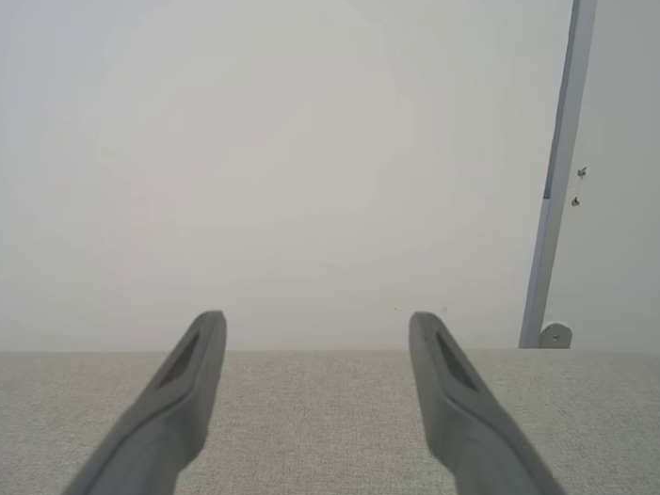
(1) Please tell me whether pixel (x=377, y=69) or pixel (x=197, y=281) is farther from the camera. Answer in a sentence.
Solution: Pixel (x=197, y=281), it's more distant.
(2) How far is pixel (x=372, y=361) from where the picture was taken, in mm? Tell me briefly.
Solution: Somewhere near 405 mm.
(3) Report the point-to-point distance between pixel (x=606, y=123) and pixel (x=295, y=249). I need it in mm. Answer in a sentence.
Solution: I'd say 385 mm.
